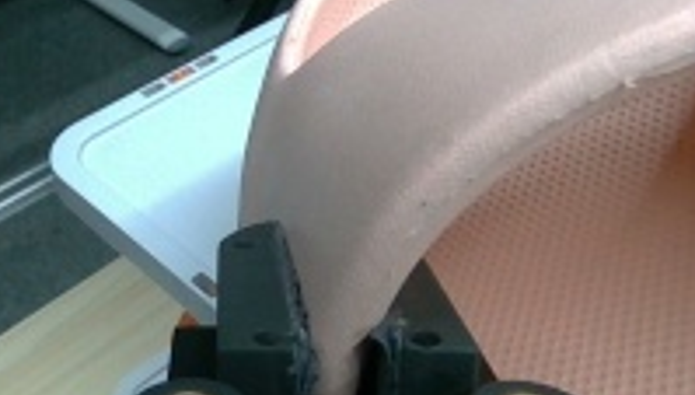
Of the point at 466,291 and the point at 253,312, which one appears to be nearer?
the point at 253,312

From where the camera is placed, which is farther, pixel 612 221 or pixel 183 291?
pixel 183 291

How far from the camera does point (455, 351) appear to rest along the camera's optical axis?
0.076 meters

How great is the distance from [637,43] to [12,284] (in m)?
1.359

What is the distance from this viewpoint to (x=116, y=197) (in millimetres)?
238

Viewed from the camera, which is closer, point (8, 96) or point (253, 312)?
point (253, 312)

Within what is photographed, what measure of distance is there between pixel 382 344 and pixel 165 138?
19.9cm

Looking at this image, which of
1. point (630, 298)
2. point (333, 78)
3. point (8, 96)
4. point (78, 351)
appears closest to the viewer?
point (333, 78)

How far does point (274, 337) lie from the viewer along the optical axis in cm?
7.7

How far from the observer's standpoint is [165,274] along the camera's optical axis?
22.0 cm

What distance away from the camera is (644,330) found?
172mm

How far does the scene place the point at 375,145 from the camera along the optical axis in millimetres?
86

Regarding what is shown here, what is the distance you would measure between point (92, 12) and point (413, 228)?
200.7 cm

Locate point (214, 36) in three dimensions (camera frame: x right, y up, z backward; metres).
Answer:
(-0.339, 0.405, -1.911)

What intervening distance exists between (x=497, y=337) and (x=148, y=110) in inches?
6.27

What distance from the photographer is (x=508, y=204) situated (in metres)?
0.179

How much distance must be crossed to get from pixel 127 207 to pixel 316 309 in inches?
6.46

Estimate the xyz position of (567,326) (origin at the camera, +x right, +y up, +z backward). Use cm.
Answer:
(4.7, -2.8, -17.0)

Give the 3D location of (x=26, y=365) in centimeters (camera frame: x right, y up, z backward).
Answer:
(-18.2, -9.5, -40.5)

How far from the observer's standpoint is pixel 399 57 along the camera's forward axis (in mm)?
93

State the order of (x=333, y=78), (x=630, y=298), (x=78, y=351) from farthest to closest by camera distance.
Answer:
(x=78, y=351)
(x=630, y=298)
(x=333, y=78)

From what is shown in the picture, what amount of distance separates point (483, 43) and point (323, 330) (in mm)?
35

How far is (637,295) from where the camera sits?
0.578 ft
